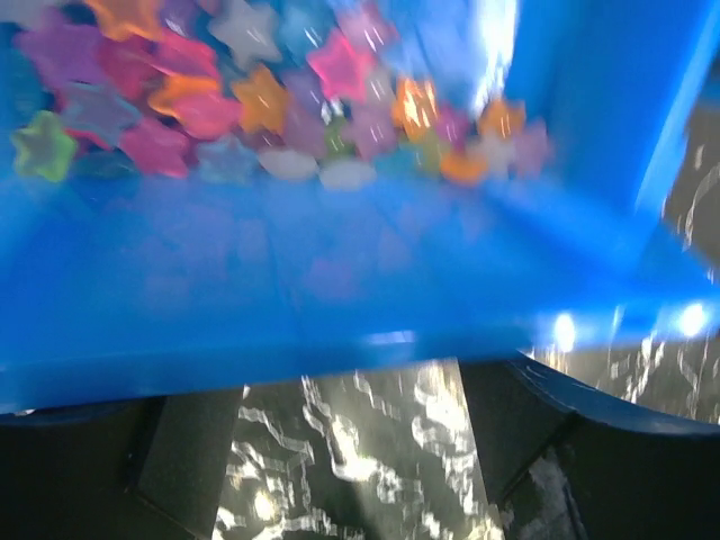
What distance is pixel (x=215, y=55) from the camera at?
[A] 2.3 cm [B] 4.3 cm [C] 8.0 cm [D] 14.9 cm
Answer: [D] 14.9 cm
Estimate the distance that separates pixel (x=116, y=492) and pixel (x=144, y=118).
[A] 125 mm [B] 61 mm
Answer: [A] 125 mm
